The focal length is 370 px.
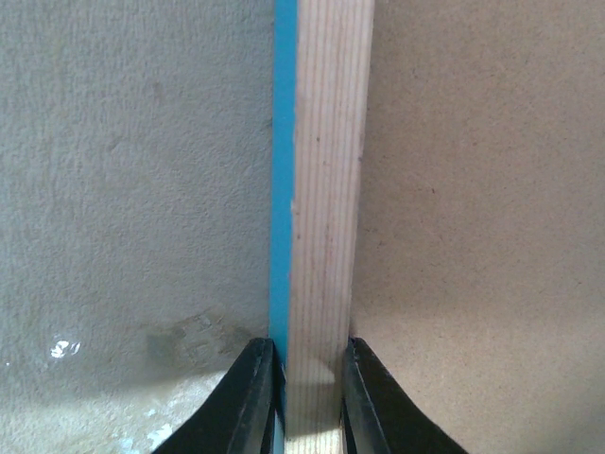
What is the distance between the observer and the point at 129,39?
7.3 centimetres

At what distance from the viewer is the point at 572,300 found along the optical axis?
0.116 metres

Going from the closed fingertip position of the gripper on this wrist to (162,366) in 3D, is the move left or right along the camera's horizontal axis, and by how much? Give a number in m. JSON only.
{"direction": "left", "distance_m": 0.037}

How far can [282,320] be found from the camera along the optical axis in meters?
0.082

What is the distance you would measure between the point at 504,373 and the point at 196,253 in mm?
101

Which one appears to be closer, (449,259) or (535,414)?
(449,259)

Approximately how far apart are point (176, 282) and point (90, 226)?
0.88 inches

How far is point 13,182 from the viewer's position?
7.4cm

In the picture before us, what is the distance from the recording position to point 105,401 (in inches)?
3.57

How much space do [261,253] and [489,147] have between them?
6.3 cm

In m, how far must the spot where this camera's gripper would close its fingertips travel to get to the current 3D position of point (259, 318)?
0.017

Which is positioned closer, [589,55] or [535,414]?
[589,55]

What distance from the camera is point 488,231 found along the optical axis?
9.9cm

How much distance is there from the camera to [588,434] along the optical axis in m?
0.137

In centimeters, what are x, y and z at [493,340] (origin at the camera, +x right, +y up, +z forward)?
(5.7, -3.4, 11.0)

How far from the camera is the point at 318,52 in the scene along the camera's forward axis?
67 millimetres

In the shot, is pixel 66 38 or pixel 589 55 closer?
pixel 66 38

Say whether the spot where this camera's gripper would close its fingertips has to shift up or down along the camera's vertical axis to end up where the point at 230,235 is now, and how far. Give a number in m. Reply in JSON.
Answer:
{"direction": "up", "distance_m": 0.032}

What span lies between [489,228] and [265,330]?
0.216ft

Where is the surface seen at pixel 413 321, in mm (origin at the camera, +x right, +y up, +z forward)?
(30, -25, 99)

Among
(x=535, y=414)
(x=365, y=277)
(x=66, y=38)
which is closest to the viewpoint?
(x=66, y=38)

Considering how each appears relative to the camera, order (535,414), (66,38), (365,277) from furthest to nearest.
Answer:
(535,414), (365,277), (66,38)

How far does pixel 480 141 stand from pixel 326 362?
0.065 metres

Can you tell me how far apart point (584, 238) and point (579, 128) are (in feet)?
0.111

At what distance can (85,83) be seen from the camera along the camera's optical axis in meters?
0.073

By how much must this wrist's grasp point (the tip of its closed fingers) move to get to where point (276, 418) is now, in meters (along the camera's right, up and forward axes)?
(-0.008, -0.012, -0.008)

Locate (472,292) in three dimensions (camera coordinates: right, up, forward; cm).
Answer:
(4.7, -1.8, 10.3)
